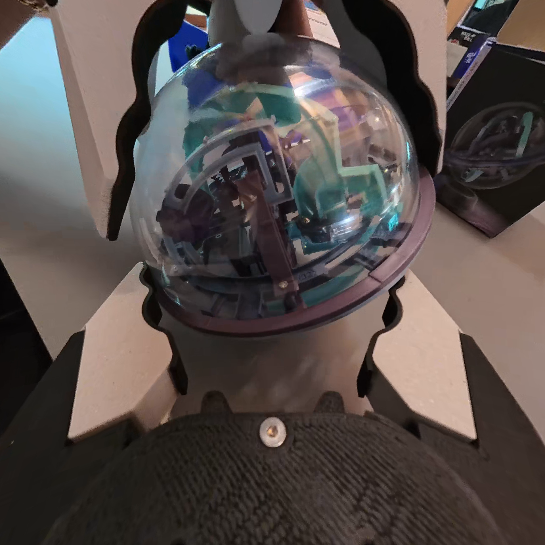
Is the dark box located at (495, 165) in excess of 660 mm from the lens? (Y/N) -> N
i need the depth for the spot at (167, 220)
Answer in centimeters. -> 9.3 cm
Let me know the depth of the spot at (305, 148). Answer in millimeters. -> 83 mm
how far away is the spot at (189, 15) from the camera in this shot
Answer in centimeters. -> 61.7 cm
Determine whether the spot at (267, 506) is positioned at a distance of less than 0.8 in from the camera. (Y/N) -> N
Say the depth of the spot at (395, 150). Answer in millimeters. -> 91 mm
